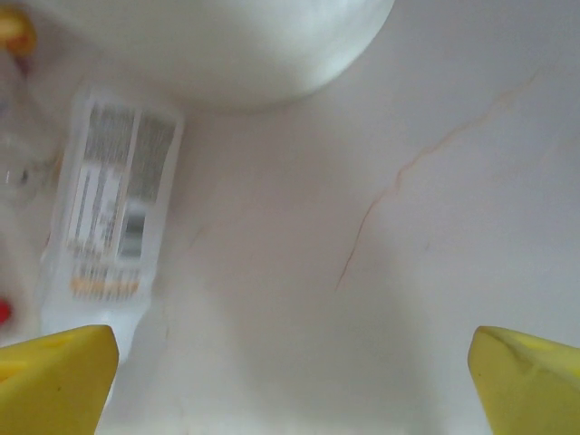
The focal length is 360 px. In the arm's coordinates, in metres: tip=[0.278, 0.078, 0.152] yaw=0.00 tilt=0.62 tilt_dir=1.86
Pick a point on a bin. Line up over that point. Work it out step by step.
Bin: at (209, 46)
Spot straight below the gripper: (335, 296)
Error right in the image ≈ -0.052 m
Error up in the image ≈ 0.126 m
Image right, in the arm's axes = (cos(yaw), sin(yaw)) = (cos(0.00), sin(0.00)) = (1.000, 0.000)
Image up, in the arm's axes = (-sin(yaw), cos(yaw)) = (0.000, 1.000)
Move = error right · image right + error up · image up = -0.052 · (1.000, 0.000) + 0.126 · (0.000, 1.000) = (-0.052, 0.126) m
Goal = tip + move = (0.278, 0.078) + (-0.052, 0.126) = (0.226, 0.204) m
Distance to move = √((-0.052)² + 0.126²) = 0.136 m
Already lined up (within 0.02 m)? 0.136 ≥ 0.02, so no
